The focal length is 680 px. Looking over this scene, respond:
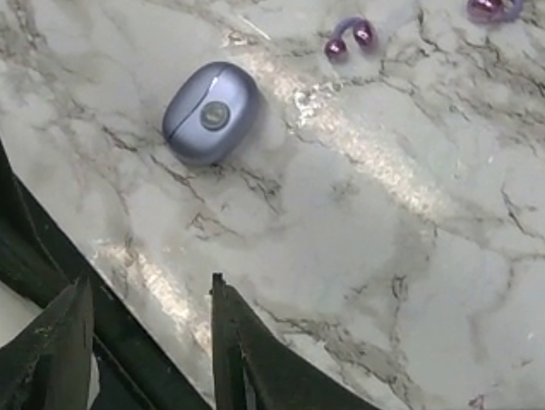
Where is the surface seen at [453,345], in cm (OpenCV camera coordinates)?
(9.2, 7.3, 36.3)

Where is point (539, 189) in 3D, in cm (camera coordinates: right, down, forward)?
(13.6, -0.8, 36.8)

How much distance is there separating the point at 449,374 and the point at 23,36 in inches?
13.86

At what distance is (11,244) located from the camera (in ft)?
0.50

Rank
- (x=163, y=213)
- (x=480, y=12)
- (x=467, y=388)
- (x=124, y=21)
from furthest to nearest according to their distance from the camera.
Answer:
(x=124, y=21)
(x=163, y=213)
(x=480, y=12)
(x=467, y=388)

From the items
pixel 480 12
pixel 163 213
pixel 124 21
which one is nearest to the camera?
pixel 480 12

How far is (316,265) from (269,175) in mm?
59

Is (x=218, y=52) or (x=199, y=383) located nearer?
(x=199, y=383)

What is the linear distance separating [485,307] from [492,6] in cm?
16.0

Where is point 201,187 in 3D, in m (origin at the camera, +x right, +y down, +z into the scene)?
(-0.044, -0.010, 0.409)

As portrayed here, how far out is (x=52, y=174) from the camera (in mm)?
434

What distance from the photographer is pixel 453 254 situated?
0.37 meters

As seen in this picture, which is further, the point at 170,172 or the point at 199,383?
the point at 170,172

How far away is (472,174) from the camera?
377 millimetres

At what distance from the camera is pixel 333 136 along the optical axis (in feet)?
1.30

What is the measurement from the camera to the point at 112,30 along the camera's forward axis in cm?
44.3

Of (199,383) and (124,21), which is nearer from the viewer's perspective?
(199,383)

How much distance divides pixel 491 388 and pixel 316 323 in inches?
3.66

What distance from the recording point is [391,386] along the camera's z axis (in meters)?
0.37

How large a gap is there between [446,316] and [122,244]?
0.19m

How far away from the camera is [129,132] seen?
1.401ft

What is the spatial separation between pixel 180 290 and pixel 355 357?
4.24 inches

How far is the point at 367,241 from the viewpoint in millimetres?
383
